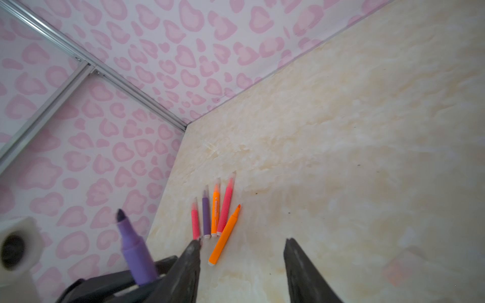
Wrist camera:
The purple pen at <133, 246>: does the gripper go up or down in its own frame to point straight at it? down
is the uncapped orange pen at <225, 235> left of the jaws yes
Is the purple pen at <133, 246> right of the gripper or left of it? left
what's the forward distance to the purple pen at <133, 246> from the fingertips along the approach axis 1.9 cm
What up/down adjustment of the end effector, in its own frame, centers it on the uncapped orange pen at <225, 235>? down by 20.9 cm
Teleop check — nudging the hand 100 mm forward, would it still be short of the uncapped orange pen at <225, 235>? yes
